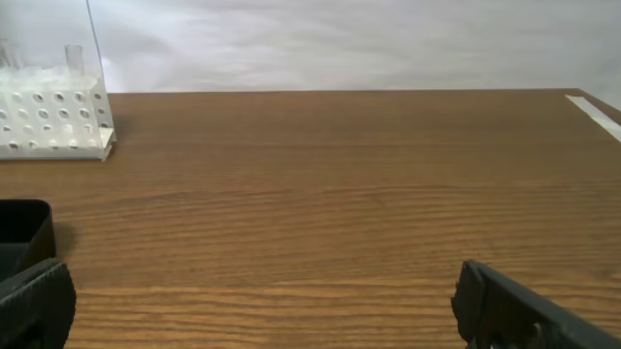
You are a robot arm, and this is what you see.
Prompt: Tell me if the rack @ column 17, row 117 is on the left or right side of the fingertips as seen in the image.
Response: left

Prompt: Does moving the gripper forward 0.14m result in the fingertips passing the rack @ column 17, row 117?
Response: no

